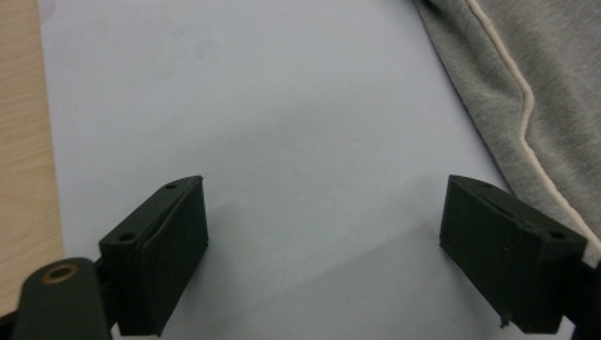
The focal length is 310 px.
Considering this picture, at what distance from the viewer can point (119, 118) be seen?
0.477 ft

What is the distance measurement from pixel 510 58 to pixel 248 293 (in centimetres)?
16.9

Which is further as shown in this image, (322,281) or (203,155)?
(203,155)

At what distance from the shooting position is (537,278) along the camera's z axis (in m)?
0.064

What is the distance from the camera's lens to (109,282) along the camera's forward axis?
0.207 feet

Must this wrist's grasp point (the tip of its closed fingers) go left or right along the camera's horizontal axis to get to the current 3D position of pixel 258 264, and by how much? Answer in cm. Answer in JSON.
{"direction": "left", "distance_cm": 2.6}

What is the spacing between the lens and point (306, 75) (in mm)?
159

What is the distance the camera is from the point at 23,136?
6.03 inches

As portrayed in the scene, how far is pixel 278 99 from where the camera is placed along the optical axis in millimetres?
152

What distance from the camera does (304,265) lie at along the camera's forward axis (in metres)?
0.117

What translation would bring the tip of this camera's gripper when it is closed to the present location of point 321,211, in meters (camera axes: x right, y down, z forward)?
(-0.001, 0.010, 0.013)

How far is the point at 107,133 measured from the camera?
142mm

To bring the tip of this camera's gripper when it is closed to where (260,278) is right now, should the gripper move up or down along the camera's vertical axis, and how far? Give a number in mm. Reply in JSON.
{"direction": "down", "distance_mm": 33}

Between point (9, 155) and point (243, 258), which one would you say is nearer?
point (243, 258)

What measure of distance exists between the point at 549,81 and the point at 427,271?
11.5 cm

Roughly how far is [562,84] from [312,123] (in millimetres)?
123

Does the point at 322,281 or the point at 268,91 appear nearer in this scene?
the point at 322,281

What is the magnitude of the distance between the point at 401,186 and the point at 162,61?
137 millimetres

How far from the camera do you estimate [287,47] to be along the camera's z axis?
16.9cm

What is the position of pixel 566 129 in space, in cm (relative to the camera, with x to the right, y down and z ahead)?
(11.7, -1.8, 13.5)

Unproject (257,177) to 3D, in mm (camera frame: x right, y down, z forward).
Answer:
(-19, 3, 134)

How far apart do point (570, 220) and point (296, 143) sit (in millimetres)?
112

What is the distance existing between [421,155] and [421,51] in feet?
0.218

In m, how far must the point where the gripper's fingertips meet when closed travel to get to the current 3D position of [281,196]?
0.024

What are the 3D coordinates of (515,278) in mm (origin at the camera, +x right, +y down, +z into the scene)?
(49, 24, 69)
